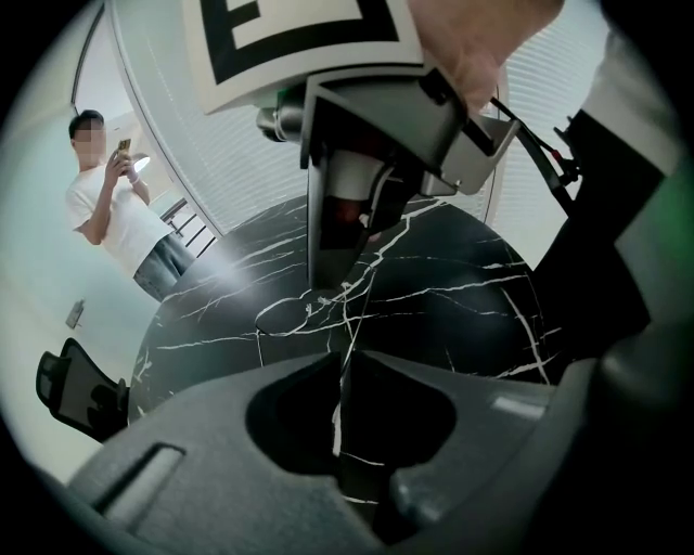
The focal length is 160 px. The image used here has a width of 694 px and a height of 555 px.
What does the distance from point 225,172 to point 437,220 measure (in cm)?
68.7

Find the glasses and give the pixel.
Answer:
(290, 315)

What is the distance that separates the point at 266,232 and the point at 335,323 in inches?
11.78

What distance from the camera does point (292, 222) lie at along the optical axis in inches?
13.57

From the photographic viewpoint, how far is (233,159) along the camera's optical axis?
42.2cm

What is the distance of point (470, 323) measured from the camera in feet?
0.406

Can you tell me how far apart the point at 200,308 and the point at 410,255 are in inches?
14.76

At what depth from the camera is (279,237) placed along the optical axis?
0.317m

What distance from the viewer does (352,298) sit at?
0.178 m

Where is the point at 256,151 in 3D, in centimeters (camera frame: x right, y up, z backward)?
(-28.0, 38.5, -40.2)

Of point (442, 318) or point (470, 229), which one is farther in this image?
point (470, 229)

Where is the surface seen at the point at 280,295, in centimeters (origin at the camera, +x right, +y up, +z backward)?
(-8.9, -2.9, -21.2)

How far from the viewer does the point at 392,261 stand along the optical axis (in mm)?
195

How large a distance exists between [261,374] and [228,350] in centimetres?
17.1

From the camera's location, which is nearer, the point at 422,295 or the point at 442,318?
the point at 442,318

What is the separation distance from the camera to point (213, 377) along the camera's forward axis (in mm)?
152

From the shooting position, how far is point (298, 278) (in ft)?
0.733

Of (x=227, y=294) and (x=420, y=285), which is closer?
(x=420, y=285)
